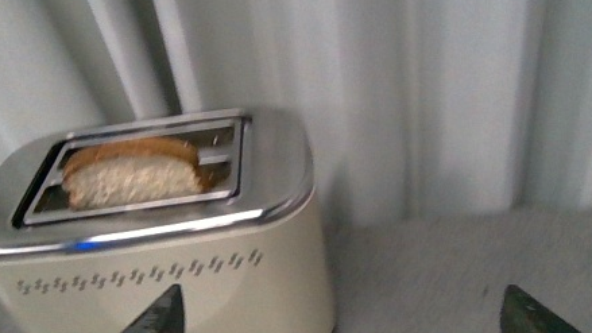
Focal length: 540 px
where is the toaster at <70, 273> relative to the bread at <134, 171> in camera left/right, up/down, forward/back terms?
left by 4.2 centimeters / down by 6.7 centimeters / back by 0.0 centimeters
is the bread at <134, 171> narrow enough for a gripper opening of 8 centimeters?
yep
